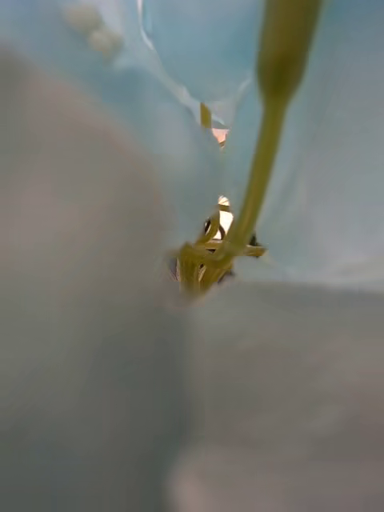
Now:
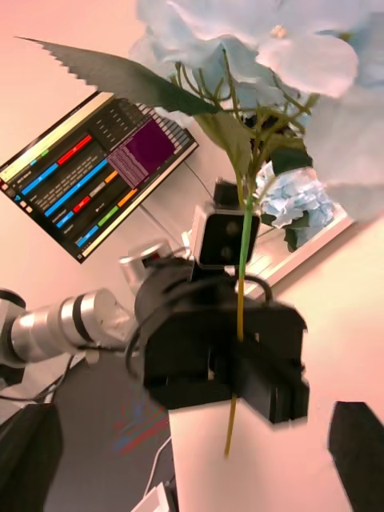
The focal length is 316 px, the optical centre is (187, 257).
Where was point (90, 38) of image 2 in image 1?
out of view
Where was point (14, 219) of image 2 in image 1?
out of view
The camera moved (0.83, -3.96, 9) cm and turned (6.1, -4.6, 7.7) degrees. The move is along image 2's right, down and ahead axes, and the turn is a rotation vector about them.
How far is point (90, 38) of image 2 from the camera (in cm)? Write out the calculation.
In image 1: out of view, so can't triangulate
Depth ~ 190.4 cm
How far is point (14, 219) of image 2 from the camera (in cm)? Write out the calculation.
In image 1: out of view, so can't triangulate
Depth ~ 219.8 cm
